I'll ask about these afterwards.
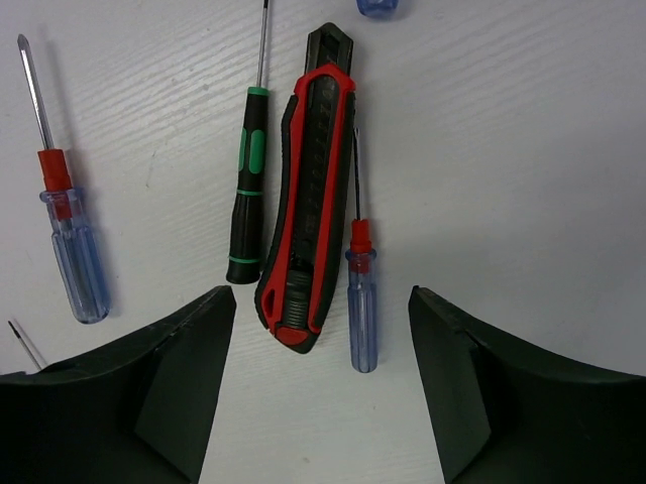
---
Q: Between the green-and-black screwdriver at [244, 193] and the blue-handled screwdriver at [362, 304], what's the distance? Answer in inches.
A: about 3.2 in
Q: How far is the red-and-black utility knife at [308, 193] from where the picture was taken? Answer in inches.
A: about 7.4 in
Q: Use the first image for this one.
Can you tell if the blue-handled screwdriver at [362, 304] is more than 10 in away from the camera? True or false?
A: false
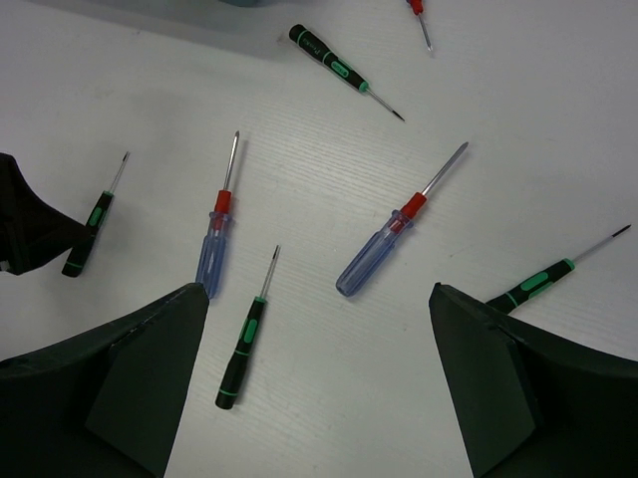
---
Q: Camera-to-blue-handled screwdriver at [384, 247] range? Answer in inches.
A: about 12.3 in
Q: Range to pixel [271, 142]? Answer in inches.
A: about 14.9 in
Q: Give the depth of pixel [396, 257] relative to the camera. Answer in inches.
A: about 12.7 in
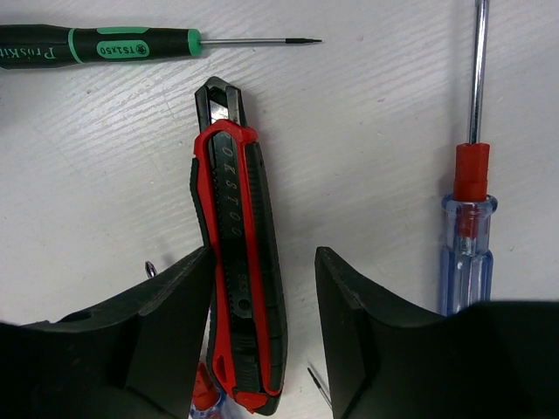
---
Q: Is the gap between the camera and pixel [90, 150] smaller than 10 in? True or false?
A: true
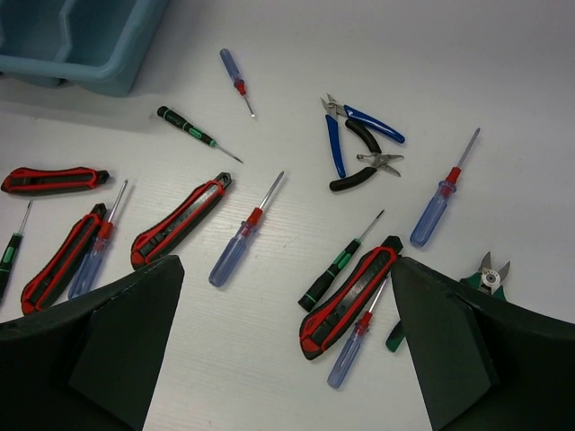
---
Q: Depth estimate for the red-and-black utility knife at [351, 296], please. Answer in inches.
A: about 14.6 in
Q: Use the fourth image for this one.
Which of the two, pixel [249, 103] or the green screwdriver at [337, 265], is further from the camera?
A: pixel [249, 103]
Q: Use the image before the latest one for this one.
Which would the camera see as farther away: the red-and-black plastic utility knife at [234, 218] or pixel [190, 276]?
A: the red-and-black plastic utility knife at [234, 218]
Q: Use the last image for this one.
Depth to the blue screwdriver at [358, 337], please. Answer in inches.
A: about 14.3 in
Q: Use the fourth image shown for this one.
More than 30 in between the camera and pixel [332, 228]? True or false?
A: false
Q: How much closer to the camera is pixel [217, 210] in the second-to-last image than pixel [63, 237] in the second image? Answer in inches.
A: 9.1 in
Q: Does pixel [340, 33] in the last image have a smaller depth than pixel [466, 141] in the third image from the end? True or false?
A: false
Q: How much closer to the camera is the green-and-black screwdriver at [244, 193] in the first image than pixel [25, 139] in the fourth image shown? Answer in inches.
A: 12.8 in
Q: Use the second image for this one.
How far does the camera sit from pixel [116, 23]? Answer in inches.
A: about 18.6 in
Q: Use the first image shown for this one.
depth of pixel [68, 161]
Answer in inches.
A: about 8.7 in
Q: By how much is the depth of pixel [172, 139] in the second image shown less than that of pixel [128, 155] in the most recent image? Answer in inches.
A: 2.8 in
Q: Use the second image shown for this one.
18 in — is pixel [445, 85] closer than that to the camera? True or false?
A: true
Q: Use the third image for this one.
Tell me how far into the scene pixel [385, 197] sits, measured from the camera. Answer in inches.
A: about 5.9 in
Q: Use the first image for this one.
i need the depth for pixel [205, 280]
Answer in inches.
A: about 9.0 in
